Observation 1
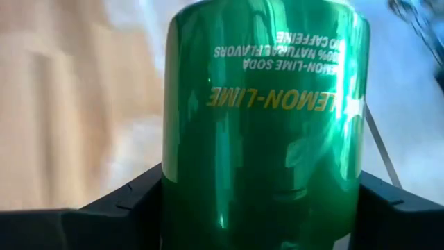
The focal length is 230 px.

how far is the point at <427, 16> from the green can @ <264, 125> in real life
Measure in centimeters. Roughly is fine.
The point at <427, 16> lies at a distance from the green can @ <264, 125> of about 330 centimeters.
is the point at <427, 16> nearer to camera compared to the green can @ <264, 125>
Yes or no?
no
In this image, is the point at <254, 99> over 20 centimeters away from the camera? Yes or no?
no
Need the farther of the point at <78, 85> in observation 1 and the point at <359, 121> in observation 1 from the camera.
In terms of distance to the camera, between the point at <78, 85> in observation 1 and the point at <359, 121> in observation 1 the larger belongs to the point at <78, 85> in observation 1.
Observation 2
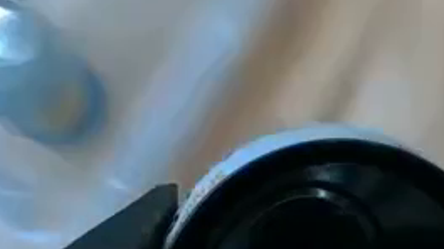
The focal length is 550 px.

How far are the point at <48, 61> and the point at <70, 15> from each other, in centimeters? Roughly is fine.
In the real scene, the point at <48, 61> and the point at <70, 15> are separated by 9 centimeters, point to point.
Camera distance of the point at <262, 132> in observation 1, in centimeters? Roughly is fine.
The distance from the camera to the point at <262, 132> in observation 1 is 6 centimeters.
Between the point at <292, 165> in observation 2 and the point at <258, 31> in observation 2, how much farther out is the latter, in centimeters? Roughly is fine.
The front-to-back separation from the point at <292, 165> in observation 2 back to the point at <258, 31> in observation 2 is 31 centimeters.
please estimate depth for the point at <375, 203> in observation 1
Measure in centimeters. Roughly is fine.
From where the picture was taken, the point at <375, 203> in observation 1 is about 6 centimeters away.
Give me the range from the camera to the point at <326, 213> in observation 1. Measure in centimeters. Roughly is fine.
The depth of the point at <326, 213> in observation 1 is 6 centimeters.
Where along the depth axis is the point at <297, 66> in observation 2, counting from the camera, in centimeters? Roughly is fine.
The point at <297, 66> in observation 2 lies at roughly 39 centimeters from the camera.
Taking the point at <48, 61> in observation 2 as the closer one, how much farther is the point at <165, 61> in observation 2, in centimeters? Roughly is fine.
The extra depth of the point at <165, 61> in observation 2 over the point at <48, 61> in observation 2 is 6 centimeters.
